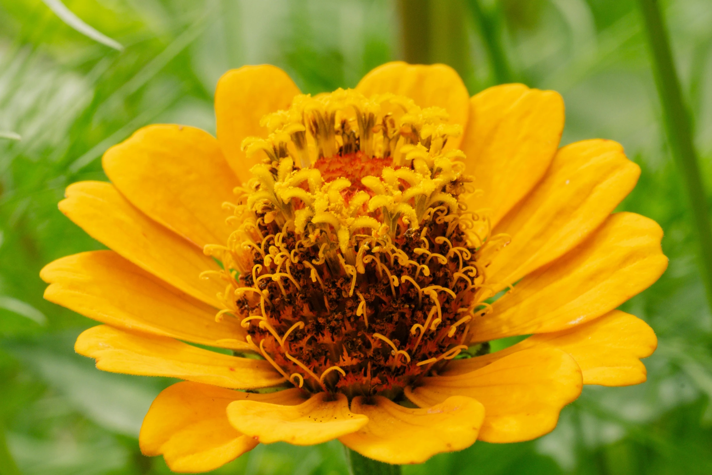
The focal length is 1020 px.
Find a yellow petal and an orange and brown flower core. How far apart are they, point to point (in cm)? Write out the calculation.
Yellow petal: pixel (171, 359), depth: about 8.2 cm
Orange and brown flower core: pixel (355, 245), depth: about 8.6 cm
Gap in the image plane: about 1.7 cm
Depth gap = 8.6 - 8.2 = 0.4 cm
Total distance = sqrt(gap in the image plane^2 + depth gap^2) = sqrt(1.7^2 + 0.4^2) = 1.7 cm
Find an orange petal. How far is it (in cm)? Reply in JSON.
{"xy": [589, 350], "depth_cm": 7.9}
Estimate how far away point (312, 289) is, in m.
0.09
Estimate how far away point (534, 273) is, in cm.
9.3
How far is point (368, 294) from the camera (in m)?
0.09
